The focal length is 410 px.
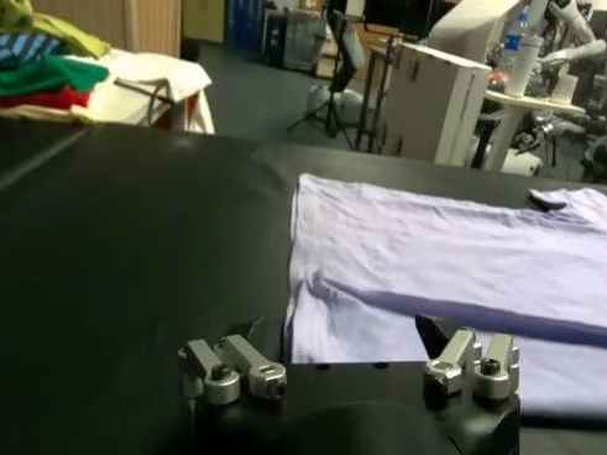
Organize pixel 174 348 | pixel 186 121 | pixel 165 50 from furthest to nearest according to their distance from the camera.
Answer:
pixel 165 50 → pixel 186 121 → pixel 174 348

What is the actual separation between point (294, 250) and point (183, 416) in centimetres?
17.2

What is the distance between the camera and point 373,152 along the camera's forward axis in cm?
214.1

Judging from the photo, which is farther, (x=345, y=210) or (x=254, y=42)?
(x=254, y=42)

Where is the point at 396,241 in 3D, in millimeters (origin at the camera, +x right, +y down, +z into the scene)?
(90, 14, 389)

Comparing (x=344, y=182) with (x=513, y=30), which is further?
(x=513, y=30)

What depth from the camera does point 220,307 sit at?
28.4 cm

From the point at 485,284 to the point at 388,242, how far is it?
0.09 metres

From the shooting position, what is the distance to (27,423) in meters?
0.20

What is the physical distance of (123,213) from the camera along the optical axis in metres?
0.38

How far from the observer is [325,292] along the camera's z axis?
30.2 cm

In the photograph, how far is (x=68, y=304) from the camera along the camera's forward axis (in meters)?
0.27

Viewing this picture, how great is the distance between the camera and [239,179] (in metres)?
0.47

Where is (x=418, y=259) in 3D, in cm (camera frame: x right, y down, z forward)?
(10.5, 2.9, 36.4)

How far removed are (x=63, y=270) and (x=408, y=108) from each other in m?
1.52

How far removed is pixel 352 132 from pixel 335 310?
352.9 centimetres

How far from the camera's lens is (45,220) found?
350mm

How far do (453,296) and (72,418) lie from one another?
261 millimetres

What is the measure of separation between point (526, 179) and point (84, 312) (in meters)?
0.60

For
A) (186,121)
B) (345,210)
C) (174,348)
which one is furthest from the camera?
(186,121)

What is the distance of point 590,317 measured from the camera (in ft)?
1.03

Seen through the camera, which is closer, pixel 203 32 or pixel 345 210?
pixel 345 210

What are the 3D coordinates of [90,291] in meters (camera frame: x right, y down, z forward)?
(-0.144, 0.043, 0.283)
